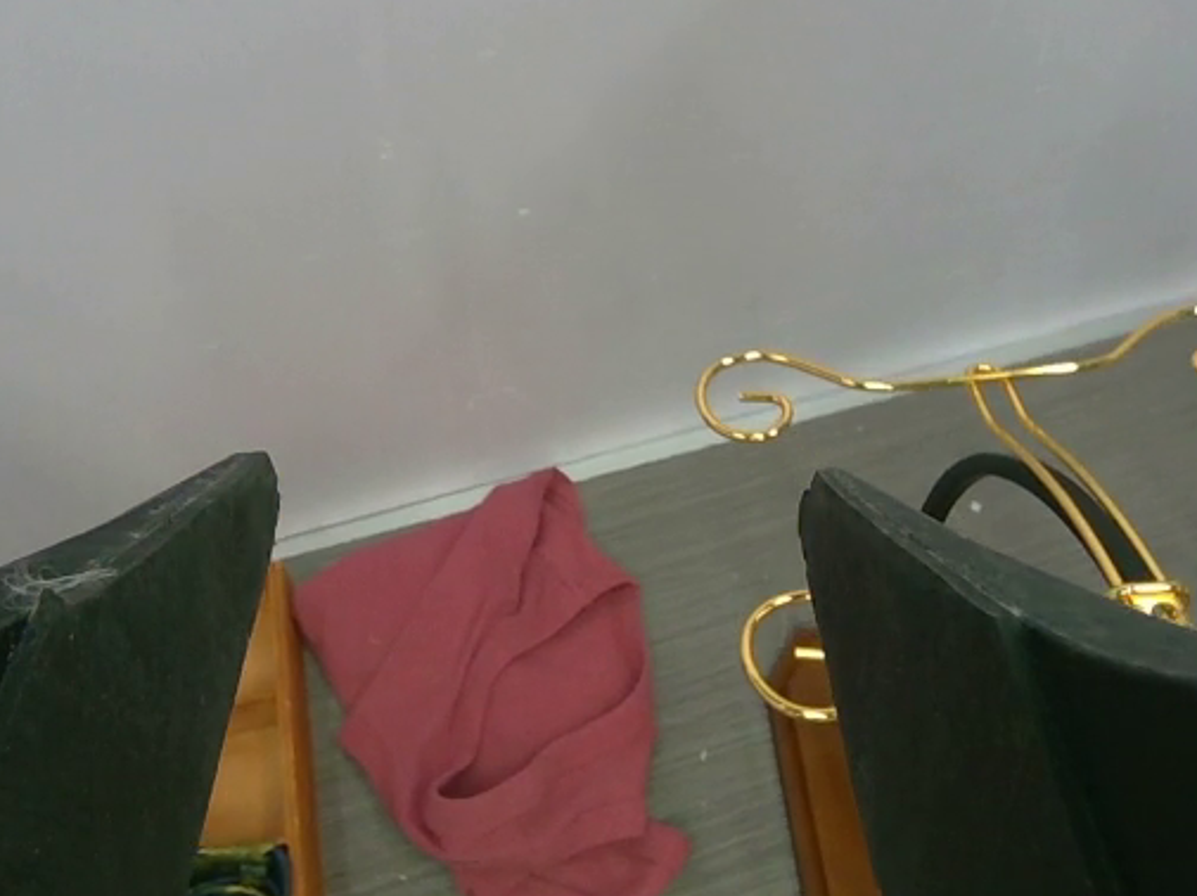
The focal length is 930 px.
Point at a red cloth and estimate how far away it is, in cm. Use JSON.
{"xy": [479, 638], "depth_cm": 57.5}
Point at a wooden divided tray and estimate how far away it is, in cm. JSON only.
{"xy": [261, 804], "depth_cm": 54.5}
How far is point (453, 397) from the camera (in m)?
0.62
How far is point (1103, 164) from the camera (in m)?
0.62
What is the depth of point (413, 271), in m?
0.54
